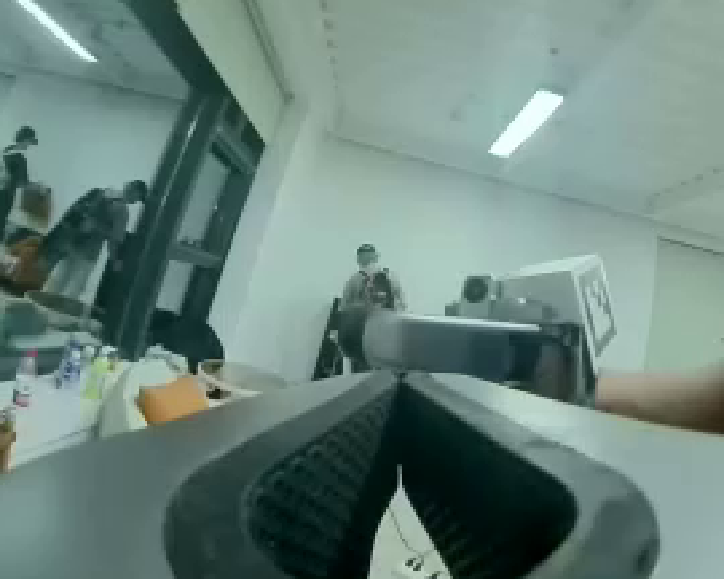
| sensor-to-spot at pixel <553, 172> distance | 3.69 m |
| direct distance the spot at pixel <577, 215>–the spot at pixel <127, 84> | 5.39 m |
| range to the spot at pixel <339, 130> | 3.91 m |
